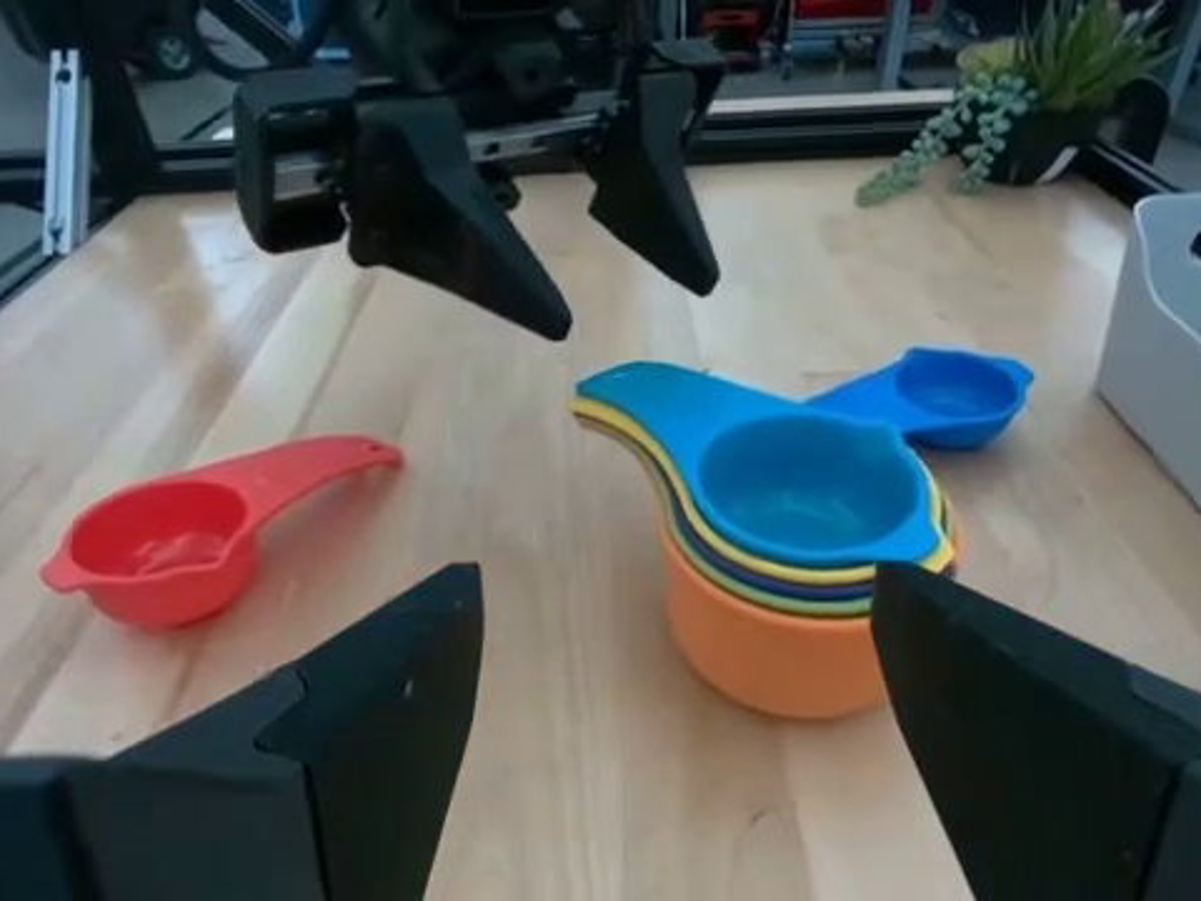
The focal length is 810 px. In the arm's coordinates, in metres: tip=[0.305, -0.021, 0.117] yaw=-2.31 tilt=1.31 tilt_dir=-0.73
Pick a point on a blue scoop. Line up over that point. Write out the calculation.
Blue scoop: pixel (952, 391)
Going straight down, the gripper lands: below the image
Gap right in the image ≈ 0.138 m
Gap up in the image ≈ 0.223 m
Image right, in the arm's axes = (cos(yaw), sin(yaw)) = (cos(-2.31), sin(-2.31)) = (-0.674, -0.739)
Image up, in the arm's axes = (-sin(yaw), cos(yaw)) = (0.739, -0.674)
Move = gap right × image right + gap up × image up = 0.138 × (-0.674, -0.739) + 0.223 × (0.739, -0.674) = (0.072, -0.252) m
Target = tip + move = (0.305, -0.021) + (0.072, -0.252) = (0.377, -0.273) m
Distance to move = √(0.072² + (-0.252)²) = 0.262 m
Lined up before moving (within 0.02 m)? 0.262 ≥ 0.02, so no
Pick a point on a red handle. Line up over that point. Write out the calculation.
Red handle: pixel (283, 471)
Going straight down, the gripper lands: below the image
Gap right in the image ≈ -0.136 m
Gap up in the image ≈ 0.170 m
Image right, in the arm's axes = (cos(yaw), sin(yaw)) = (cos(-2.31), sin(-2.31)) = (-0.674, -0.739)
Image up, in the arm's axes = (-sin(yaw), cos(yaw)) = (0.739, -0.674)
Move = gap right × image right + gap up × image up = -0.136 × (-0.674, -0.739) + 0.170 × (0.739, -0.674) = (0.217, -0.014) m
Target = tip + move = (0.305, -0.021) + (0.217, -0.014) = (0.522, -0.035) m
Distance to move = √(0.217² + (-0.014)²) = 0.217 m
Lined up before moving (within 0.02 m)? 0.217 ≥ 0.02, so no
